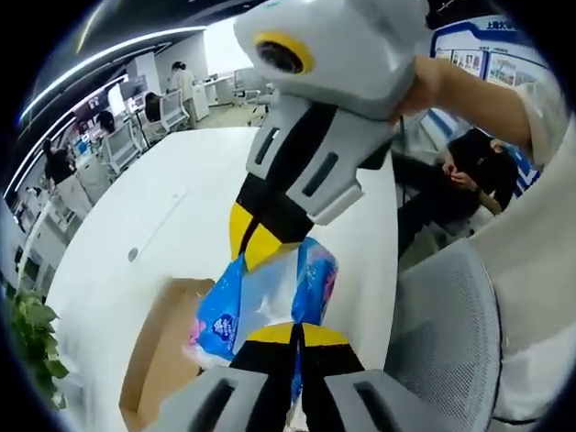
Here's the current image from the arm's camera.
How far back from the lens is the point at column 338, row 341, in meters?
0.075 meters

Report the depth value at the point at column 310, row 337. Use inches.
3.2 inches

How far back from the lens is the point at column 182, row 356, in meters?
0.197 meters

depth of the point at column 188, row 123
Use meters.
2.920 meters

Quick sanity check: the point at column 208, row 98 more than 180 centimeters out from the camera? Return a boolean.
true

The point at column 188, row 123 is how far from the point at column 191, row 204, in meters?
3.360 meters

